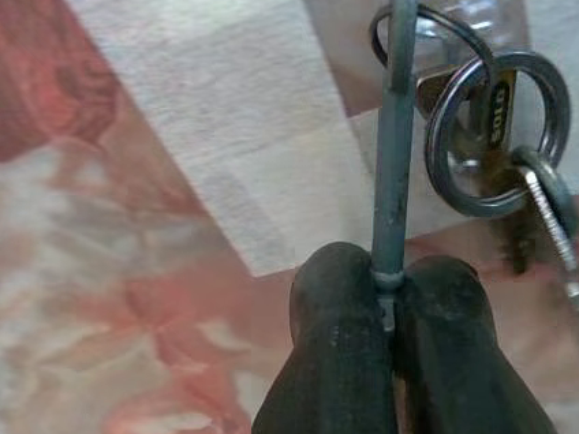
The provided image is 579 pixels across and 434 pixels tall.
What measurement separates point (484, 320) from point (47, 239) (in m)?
0.091

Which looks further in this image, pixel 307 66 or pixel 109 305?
pixel 109 305

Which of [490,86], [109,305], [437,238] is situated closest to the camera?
[490,86]

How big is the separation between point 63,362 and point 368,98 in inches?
4.03

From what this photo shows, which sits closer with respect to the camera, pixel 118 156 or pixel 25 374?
pixel 118 156

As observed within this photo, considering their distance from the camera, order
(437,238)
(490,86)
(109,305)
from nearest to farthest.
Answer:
(490,86), (437,238), (109,305)

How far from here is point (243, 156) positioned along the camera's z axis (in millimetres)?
108

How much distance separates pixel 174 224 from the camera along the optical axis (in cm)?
11.9

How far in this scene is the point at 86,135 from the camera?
108 mm

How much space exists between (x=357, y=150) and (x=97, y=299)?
71mm

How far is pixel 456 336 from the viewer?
72mm

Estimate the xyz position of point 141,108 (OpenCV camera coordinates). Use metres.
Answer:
(-0.026, -0.019, 0.104)

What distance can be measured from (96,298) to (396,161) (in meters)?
0.077

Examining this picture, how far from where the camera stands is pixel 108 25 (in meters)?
0.096

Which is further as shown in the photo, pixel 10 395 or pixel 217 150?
pixel 10 395

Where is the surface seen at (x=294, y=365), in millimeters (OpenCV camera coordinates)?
(1, 19, 71)

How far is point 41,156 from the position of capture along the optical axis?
111 millimetres

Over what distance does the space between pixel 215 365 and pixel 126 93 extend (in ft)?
0.249

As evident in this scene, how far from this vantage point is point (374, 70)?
0.315ft

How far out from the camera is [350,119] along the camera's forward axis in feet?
0.330

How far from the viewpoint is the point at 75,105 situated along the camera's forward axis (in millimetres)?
104

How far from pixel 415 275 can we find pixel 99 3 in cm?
6.8

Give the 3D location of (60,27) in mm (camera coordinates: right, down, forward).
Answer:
(-37, -30, 97)
